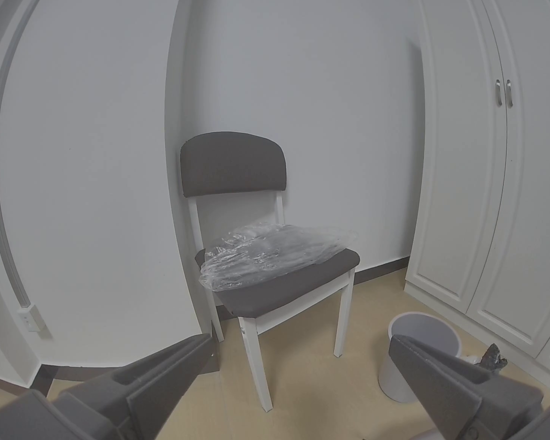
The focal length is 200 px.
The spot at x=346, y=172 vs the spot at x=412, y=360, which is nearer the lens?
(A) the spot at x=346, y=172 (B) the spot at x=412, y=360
B
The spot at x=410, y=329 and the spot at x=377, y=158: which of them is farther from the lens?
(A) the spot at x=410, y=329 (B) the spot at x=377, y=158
B
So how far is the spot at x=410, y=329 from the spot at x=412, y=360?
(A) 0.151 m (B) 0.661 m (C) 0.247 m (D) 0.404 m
B
